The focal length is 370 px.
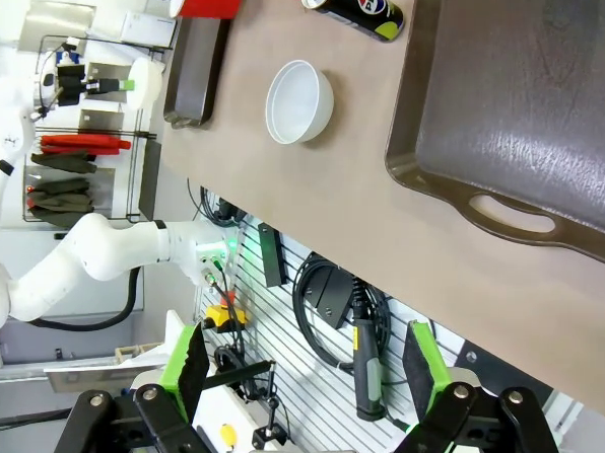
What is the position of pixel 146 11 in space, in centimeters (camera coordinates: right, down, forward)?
(-146.7, -204.8, 285.1)

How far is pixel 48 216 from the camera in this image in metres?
3.264

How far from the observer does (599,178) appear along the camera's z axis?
227mm

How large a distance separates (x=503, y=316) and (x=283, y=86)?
0.405 metres

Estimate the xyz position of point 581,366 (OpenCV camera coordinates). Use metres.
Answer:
(0.242, 0.120, 0.236)

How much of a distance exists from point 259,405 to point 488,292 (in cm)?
75.5

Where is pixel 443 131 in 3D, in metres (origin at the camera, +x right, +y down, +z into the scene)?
(0.142, -0.096, 0.345)

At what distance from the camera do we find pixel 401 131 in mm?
366

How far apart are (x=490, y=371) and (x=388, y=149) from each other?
32.6 centimetres

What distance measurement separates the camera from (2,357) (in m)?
3.415

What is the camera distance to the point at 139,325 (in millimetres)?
4569

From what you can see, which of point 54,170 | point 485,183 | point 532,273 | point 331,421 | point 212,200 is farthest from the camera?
point 54,170

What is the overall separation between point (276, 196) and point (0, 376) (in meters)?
4.822

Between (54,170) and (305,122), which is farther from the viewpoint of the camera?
(54,170)

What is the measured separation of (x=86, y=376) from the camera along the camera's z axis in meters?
0.770

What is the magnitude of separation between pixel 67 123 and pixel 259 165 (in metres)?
3.437

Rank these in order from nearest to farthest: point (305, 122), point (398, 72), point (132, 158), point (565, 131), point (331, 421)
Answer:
point (565, 131) < point (398, 72) < point (305, 122) < point (331, 421) < point (132, 158)

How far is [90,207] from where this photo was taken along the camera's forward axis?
3.615m

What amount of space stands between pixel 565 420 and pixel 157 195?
3908mm

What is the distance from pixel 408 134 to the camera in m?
0.368

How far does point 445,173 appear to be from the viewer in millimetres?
346

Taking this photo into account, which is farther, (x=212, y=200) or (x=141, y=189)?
(x=141, y=189)
